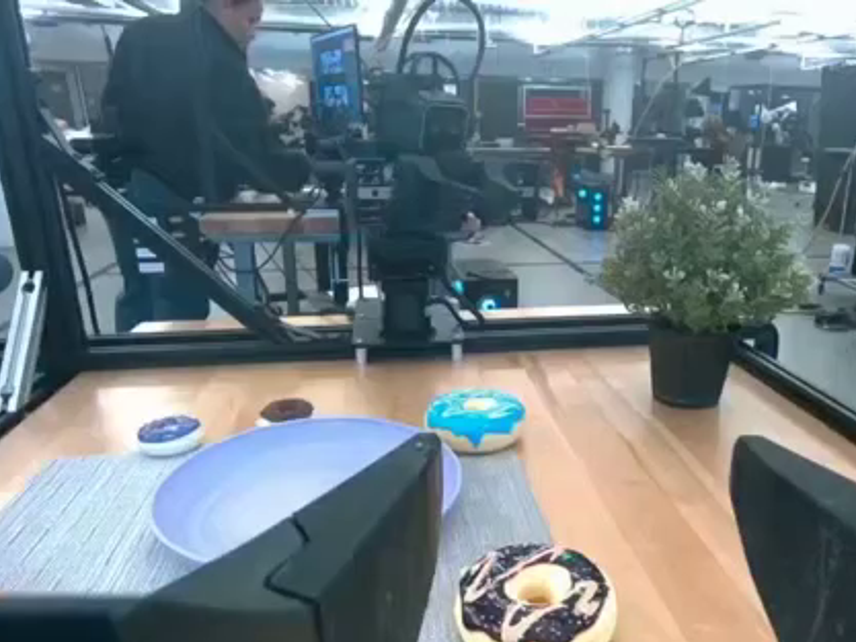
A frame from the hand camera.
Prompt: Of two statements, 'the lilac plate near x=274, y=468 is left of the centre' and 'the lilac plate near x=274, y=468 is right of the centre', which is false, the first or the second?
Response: The second.

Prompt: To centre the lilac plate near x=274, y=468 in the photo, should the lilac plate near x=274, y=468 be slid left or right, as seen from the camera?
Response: Right.

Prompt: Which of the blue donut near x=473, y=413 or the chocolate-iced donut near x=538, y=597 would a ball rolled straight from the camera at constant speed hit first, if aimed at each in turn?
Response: The chocolate-iced donut.

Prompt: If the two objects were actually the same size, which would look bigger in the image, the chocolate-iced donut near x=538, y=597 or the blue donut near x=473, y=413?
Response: The chocolate-iced donut.

